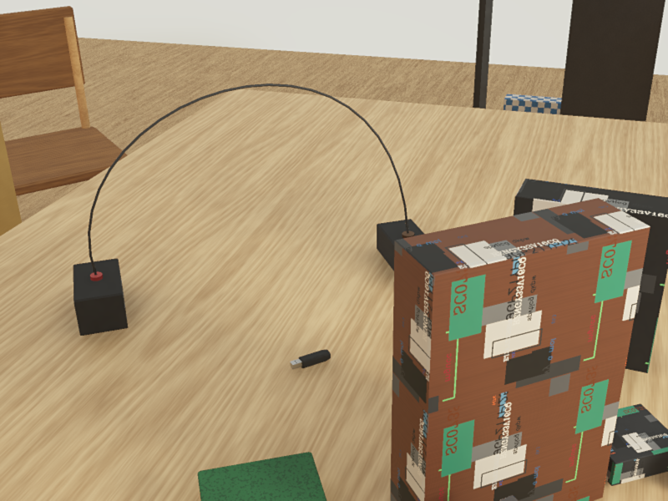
whats closer to the camera the box at [513, 354] or the plug at [311, 359] -> Out of the box at [513, 354] and the plug at [311, 359], closest to the camera is the box.
Compute the depth of the surface at [608, 457] in camera coordinates. Answer in mm. -> Seen from the camera, the surface at [608, 457] lies at a depth of 738 mm.
What's the z-distance of the surface at [621, 411] from the camera? Answer in mm. -> The camera's distance to the surface at [621, 411] comes out to 830 mm.
Does the surface at [635, 434] lie beyond 1000 mm of the camera? -> no
Camera distance of the surface at [22, 472]? Answer in mm. -> The z-distance from the camera to the surface at [22, 472] is 808 mm.
